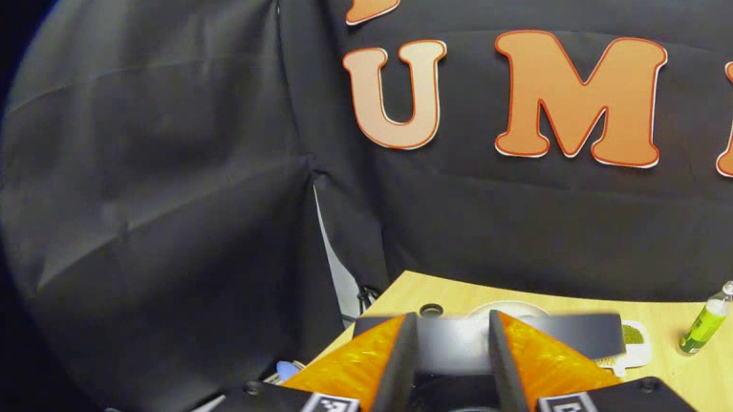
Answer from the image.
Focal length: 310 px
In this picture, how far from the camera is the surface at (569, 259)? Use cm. 61.6 centimetres
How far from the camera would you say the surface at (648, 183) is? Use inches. 16.8 inches
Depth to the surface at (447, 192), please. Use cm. 77.7 centimetres
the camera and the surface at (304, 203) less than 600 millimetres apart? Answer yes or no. no
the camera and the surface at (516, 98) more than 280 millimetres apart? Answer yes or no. yes
